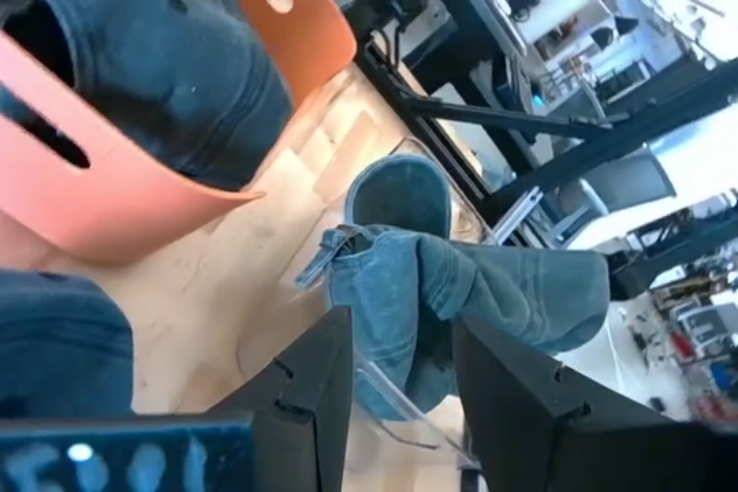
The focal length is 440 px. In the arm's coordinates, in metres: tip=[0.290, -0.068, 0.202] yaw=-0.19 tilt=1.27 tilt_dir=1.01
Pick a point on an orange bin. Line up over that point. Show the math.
Orange bin: at (114, 209)
Where the gripper would land: (56, 486)
Error right in the image ≈ -0.051 m (measured in the arm's xy plane; from this camera angle, the point appears right of the landing spot)
Error up in the image ≈ 0.094 m
Image right, in the arm's axes = (cos(yaw), sin(yaw)) = (cos(-0.19), sin(-0.19)) = (0.982, -0.189)
Image up, in the arm's axes = (-sin(yaw), cos(yaw)) = (0.189, 0.982)
Move = error right × image right + error up × image up = -0.051 × (0.982, -0.189) + 0.094 × (0.189, 0.982) = (-0.032, 0.102) m
Target = tip + move = (0.290, -0.068) + (-0.032, 0.102) = (0.258, 0.034) m
Distance to move = √((-0.032)² + 0.102²) = 0.107 m
Lined up before moving (within 0.02 m)? 0.107 ≥ 0.02, so no
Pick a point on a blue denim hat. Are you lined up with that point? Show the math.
Blue denim hat: at (29, 330)
Where the gripper would land: (56, 486)
Error right in the image ≈ -0.055 m
Error up in the image ≈ 0.026 m
Image right, in the arm's axes = (cos(yaw), sin(yaw)) = (cos(-0.19), sin(-0.19)) = (0.982, -0.189)
Image up, in the arm's axes = (-sin(yaw), cos(yaw)) = (0.189, 0.982)
Move = error right × image right + error up × image up = -0.055 × (0.982, -0.189) + 0.026 × (0.189, 0.982) = (-0.049, 0.036) m
Target = tip + move = (0.290, -0.068) + (-0.049, 0.036) = (0.241, -0.032) m
Distance to move = √((-0.049)² + 0.036²) = 0.061 m
Lined up (within 0.02 m)? 0.061 ≥ 0.02, so no
